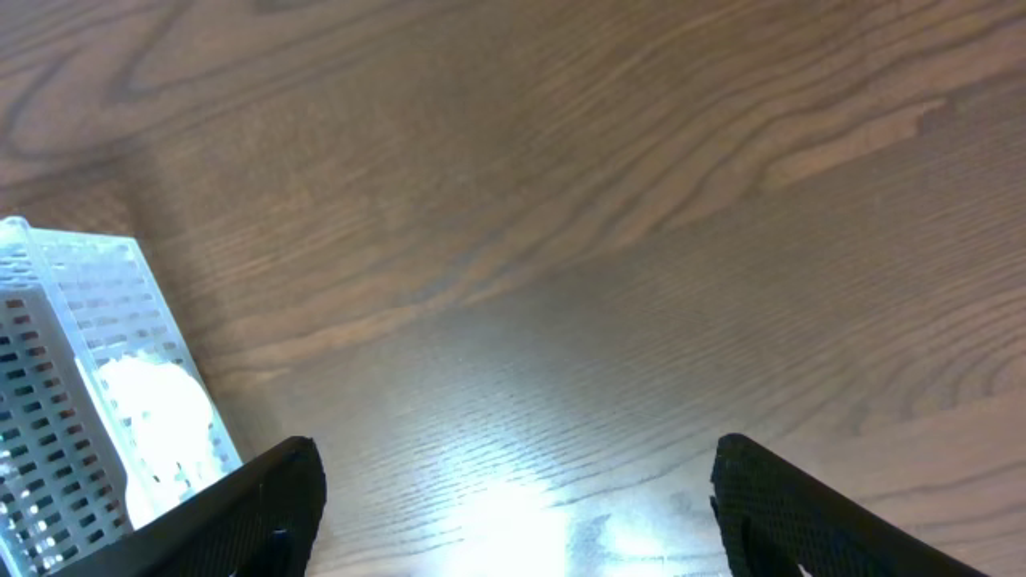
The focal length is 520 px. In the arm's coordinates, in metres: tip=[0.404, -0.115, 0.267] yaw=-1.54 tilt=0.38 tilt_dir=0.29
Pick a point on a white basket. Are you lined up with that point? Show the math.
White basket: pixel (87, 322)
Going straight down, the gripper lands at: (551, 313)
Gap right in the image ≈ -0.290 m
Gap up in the image ≈ -0.002 m
Image right, in the arm's axes = (cos(yaw), sin(yaw)) = (cos(-1.54), sin(-1.54)) = (0.031, -1.000)
Image up, in the arm's axes = (-sin(yaw), cos(yaw)) = (1.000, 0.031)
Move = gap right × image right + gap up × image up = -0.290 × (0.031, -1.000) + (-0.002) × (1.000, 0.031) = (-0.011, 0.290) m
Goal = tip + move = (0.404, -0.115) + (-0.011, 0.290) = (0.393, 0.175) m
Length of the move = √((-0.011)² + 0.290²) = 0.290 m
Lined up (within 0.02 m)? 0.290 ≥ 0.02, so no
